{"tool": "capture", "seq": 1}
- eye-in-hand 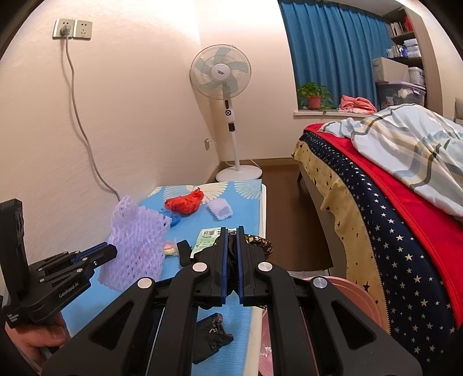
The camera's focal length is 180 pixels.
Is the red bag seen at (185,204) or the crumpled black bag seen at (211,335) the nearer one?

the crumpled black bag

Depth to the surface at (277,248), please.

801mm

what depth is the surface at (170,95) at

836mm

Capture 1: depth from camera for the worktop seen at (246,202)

534mm

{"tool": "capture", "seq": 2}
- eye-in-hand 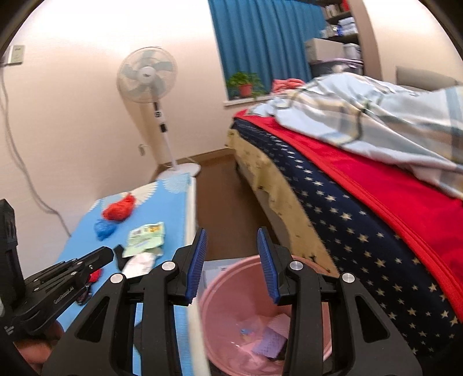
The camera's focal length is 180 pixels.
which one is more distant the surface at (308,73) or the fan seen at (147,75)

the surface at (308,73)

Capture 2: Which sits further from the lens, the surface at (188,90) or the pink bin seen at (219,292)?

the surface at (188,90)

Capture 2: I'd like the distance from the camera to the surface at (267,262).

87mm

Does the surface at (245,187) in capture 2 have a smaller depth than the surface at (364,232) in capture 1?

no

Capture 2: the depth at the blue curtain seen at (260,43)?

1644mm

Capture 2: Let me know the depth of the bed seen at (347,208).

200mm

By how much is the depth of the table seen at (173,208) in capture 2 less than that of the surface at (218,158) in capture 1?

1207mm

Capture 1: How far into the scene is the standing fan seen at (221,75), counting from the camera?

1029mm

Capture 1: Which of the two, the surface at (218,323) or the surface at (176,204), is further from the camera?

the surface at (176,204)

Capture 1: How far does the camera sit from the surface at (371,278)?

233mm

